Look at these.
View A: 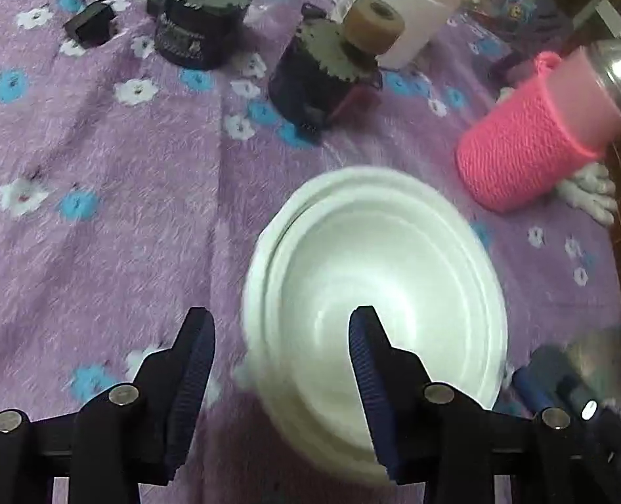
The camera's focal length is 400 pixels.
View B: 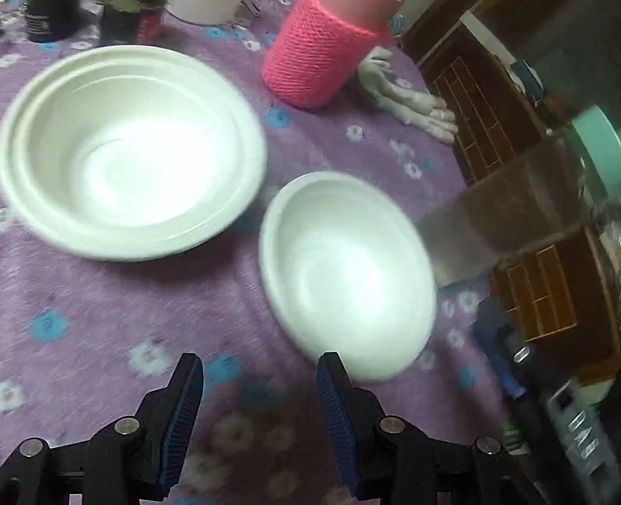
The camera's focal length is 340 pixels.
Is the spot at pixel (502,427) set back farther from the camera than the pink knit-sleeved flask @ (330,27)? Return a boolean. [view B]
true
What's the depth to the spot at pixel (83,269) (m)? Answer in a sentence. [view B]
The camera is 0.155 metres from the spot at pixel (83,269).
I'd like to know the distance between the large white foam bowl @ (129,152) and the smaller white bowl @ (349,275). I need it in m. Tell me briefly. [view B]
Just about 0.177 metres.
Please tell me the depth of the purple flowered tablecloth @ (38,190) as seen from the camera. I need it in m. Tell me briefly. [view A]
About 0.171 metres from the camera.
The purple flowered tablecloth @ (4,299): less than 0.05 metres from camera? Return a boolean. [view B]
false
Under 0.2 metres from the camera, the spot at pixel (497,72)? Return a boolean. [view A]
false
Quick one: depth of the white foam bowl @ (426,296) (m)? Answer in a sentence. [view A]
Its depth is about 0.225 metres.
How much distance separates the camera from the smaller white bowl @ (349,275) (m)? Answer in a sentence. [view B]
The camera is 0.246 metres from the smaller white bowl @ (349,275).
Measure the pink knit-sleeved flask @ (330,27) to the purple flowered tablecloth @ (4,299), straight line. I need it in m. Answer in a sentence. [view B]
It comes to 0.290 metres.
